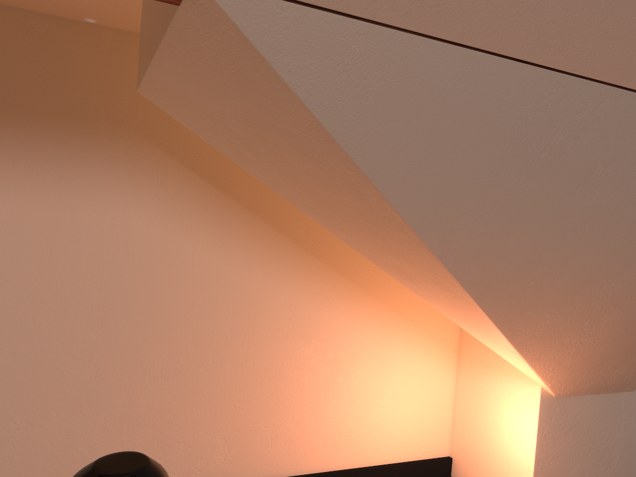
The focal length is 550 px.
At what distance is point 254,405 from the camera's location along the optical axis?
7.87 feet

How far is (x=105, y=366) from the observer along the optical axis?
213 centimetres

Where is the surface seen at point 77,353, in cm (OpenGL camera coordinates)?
(-91, -35, -208)

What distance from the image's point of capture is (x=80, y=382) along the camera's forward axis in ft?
6.88

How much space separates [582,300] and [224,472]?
1602 millimetres

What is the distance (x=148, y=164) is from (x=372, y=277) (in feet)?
3.65

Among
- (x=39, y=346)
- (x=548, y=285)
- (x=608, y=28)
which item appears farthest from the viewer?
(x=39, y=346)

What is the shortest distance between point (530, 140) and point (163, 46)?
0.87 metres

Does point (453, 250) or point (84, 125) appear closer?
point (453, 250)

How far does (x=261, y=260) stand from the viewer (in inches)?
92.7

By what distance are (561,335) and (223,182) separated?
143cm

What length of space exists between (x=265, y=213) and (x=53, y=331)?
94 cm

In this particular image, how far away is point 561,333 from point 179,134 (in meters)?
1.64

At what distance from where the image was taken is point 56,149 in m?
2.01

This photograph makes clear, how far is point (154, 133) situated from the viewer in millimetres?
2154

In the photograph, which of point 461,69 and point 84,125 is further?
point 84,125

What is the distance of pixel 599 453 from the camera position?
8.32 feet

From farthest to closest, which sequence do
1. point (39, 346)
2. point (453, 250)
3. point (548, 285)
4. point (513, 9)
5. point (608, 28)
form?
point (39, 346) → point (548, 285) → point (453, 250) → point (608, 28) → point (513, 9)

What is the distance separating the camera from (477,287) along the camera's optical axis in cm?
166

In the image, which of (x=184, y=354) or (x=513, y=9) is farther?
(x=184, y=354)

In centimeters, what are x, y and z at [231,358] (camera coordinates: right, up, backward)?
(-37, -41, -234)

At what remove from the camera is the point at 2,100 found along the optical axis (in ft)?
6.36

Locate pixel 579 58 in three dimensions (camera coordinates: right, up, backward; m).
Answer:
(0.56, 0.43, -1.19)
